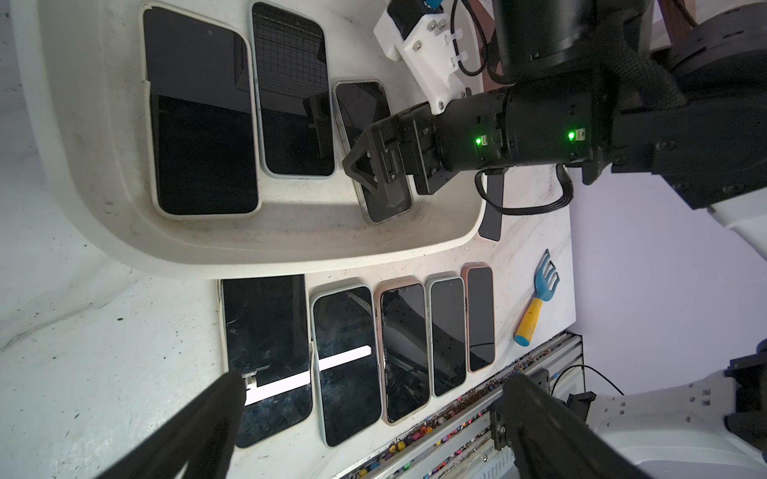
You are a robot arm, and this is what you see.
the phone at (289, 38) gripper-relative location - Left 8.7 centimetres; up 13.1 centimetres; forward 25.6 centimetres
